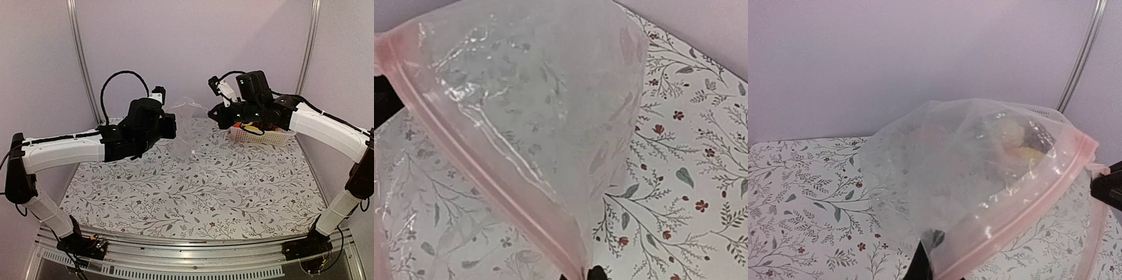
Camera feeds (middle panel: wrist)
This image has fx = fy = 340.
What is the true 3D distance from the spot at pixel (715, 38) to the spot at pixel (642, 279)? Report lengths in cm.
39.6 centimetres

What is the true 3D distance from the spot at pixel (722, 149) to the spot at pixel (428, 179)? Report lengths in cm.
42.0 centimetres

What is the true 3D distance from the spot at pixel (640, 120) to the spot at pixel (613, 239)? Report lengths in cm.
17.9 centimetres

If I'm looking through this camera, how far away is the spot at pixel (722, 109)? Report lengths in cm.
47.0 centimetres

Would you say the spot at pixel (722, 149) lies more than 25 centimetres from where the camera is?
yes

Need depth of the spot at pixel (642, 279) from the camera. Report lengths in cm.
36.1 centimetres

